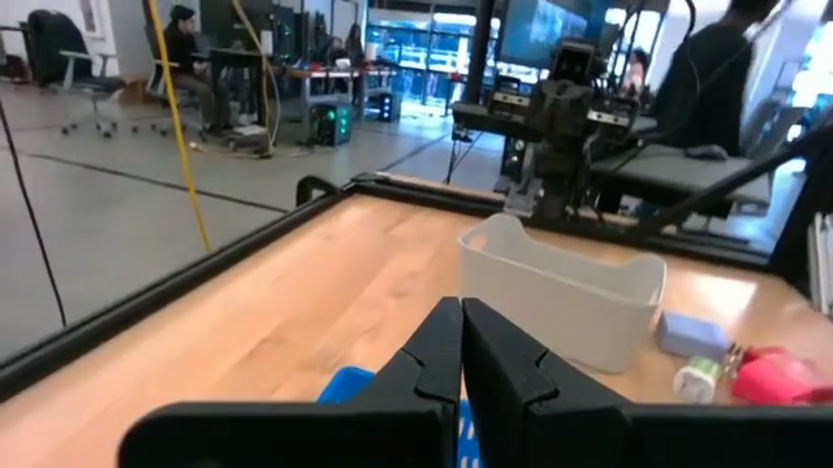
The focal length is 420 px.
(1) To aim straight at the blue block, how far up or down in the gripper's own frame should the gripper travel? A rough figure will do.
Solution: On the wrist cam picture, the blue block is away from where the fingers aim, vertically, by 18 cm down.
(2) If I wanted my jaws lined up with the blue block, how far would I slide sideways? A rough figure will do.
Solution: Taken left-right from the claw, the blue block is located 26 cm right.
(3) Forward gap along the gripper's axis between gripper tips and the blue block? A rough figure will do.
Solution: For the fingertips to be even with the blue block, the arm must advance 27 cm.
